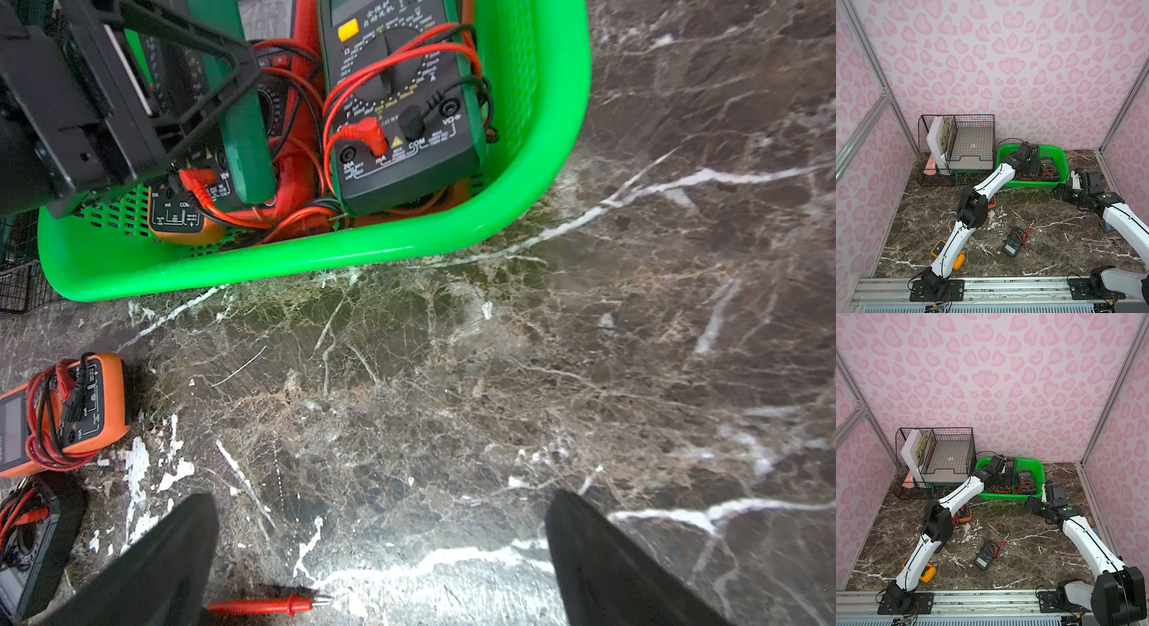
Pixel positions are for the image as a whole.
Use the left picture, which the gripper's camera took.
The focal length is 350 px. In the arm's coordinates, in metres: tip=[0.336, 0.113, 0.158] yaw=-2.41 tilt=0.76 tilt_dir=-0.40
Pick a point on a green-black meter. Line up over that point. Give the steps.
Green-black meter: at (399, 108)
Spot straight below the gripper: (468, 446)
Offset right in the image ≈ -0.012 m
Offset up in the image ≈ 0.162 m
Image right, in the arm's axes = (cos(yaw), sin(yaw)) = (cos(-2.41), sin(-2.41)) = (-0.744, -0.668)
Image up, in the arm's axes = (-sin(yaw), cos(yaw)) = (0.668, -0.744)
Move = offset right × image right + offset up × image up = -0.012 × (-0.744, -0.668) + 0.162 × (0.668, -0.744) = (0.117, -0.113) m
Goal = tip + move = (0.336, 0.113) + (0.117, -0.113) = (0.453, 0.000) m
Distance to move = √(0.117² + (-0.113)²) = 0.163 m
Lined up before the move (within 0.02 m)? 0.163 ≥ 0.02, so no
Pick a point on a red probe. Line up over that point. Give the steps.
Red probe: at (273, 603)
Spot straight below the gripper: (468, 446)
Offset right in the image ≈ -0.144 m
Offset up in the image ≈ -0.109 m
Image right, in the arm's axes = (cos(yaw), sin(yaw)) = (cos(-2.41), sin(-2.41)) = (-0.744, -0.668)
Image up, in the arm's axes = (-sin(yaw), cos(yaw)) = (0.668, -0.744)
Move = offset right × image right + offset up × image up = -0.144 × (-0.744, -0.668) + (-0.109) × (0.668, -0.744) = (0.034, 0.177) m
Goal = tip + move = (0.336, 0.113) + (0.034, 0.177) = (0.370, 0.290) m
Distance to move = √(0.034² + 0.177²) = 0.180 m
Lined up before the move (within 0.02 m)? 0.180 ≥ 0.02, so no
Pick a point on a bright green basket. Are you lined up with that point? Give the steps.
Bright green basket: at (371, 244)
Spot straight below the gripper: (468, 446)
Offset right in the image ≈ -0.023 m
Offset up in the image ≈ 0.093 m
Image right, in the arm's axes = (cos(yaw), sin(yaw)) = (cos(-2.41), sin(-2.41)) = (-0.744, -0.668)
Image up, in the arm's axes = (-sin(yaw), cos(yaw)) = (0.668, -0.744)
Move = offset right × image right + offset up × image up = -0.023 × (-0.744, -0.668) + 0.093 × (0.668, -0.744) = (0.079, -0.054) m
Goal = tip + move = (0.336, 0.113) + (0.079, -0.054) = (0.415, 0.059) m
Distance to move = √(0.079² + (-0.054)²) = 0.096 m
Lined up (within 0.02 m)? 0.096 ≥ 0.02, so no
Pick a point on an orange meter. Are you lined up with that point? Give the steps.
Orange meter: at (55, 412)
Spot straight below the gripper: (468, 446)
Offset right in the image ≈ -0.370 m
Offset up in the image ≈ 0.013 m
Image right, in the arm's axes = (cos(yaw), sin(yaw)) = (cos(-2.41), sin(-2.41)) = (-0.744, -0.668)
Image up, in the arm's axes = (-sin(yaw), cos(yaw)) = (0.668, -0.744)
Move = offset right × image right + offset up × image up = -0.370 × (-0.744, -0.668) + 0.013 × (0.668, -0.744) = (0.284, 0.237) m
Goal = tip + move = (0.336, 0.113) + (0.284, 0.237) = (0.620, 0.350) m
Distance to move = √(0.284² + 0.237²) = 0.370 m
Lined up (within 0.02 m)? 0.370 ≥ 0.02, so no
